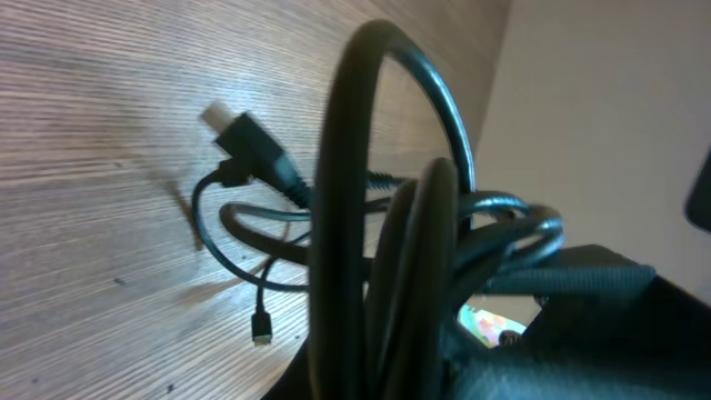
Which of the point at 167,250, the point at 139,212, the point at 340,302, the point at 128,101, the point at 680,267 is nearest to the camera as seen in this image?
the point at 340,302

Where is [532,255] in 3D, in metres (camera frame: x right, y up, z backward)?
(0.050, -0.015, -0.102)

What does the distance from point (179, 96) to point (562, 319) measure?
0.21m

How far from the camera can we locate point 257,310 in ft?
0.97

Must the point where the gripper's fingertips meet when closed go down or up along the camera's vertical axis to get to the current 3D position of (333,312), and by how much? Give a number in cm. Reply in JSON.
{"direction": "up", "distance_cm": 1.6}

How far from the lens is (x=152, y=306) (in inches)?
8.98

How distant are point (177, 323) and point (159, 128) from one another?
13.5 centimetres

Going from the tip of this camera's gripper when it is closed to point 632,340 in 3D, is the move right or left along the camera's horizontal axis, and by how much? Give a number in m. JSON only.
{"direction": "right", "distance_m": 0.085}

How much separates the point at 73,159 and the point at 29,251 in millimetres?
47

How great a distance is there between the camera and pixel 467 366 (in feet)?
0.20

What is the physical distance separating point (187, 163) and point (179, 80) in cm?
4.9

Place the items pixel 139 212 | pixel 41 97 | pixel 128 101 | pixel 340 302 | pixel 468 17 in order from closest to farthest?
pixel 340 302
pixel 41 97
pixel 128 101
pixel 139 212
pixel 468 17

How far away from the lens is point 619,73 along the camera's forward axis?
0.69 meters

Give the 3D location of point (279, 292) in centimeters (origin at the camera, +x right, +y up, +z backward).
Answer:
(-7.3, -8.7, -34.1)

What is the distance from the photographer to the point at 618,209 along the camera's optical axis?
72.9 cm

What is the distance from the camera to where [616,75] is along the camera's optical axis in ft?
2.29

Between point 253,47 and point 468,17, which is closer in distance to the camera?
point 253,47

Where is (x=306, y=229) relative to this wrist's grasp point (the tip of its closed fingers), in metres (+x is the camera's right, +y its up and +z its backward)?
(-0.048, 0.006, -0.254)

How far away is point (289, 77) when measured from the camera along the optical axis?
0.906 ft

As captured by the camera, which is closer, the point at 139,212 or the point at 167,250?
the point at 139,212

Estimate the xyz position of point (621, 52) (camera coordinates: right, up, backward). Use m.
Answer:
(0.512, 0.287, -0.688)

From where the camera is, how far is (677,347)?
0.326 feet

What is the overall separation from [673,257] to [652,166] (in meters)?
0.18

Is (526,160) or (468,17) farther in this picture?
(526,160)

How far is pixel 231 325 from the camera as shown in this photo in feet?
0.97

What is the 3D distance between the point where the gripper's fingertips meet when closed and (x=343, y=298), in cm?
4.3
